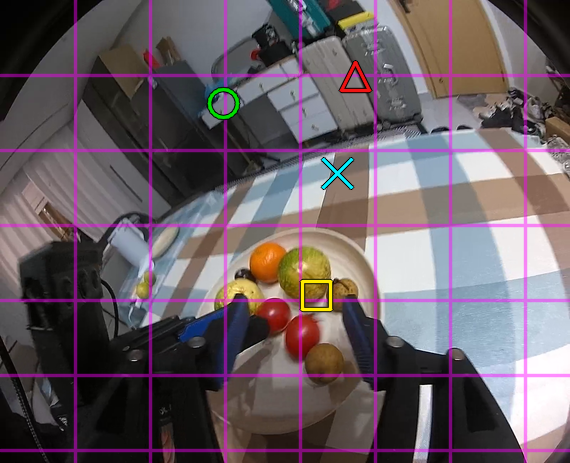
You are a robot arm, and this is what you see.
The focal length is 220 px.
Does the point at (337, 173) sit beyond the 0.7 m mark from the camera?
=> No
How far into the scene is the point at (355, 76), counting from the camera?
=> 1.111 m
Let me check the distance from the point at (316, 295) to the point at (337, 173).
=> 0.223 m
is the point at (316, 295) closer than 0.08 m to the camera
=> No
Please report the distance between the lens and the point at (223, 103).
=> 1.431 m
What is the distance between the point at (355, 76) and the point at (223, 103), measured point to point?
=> 1.039 m
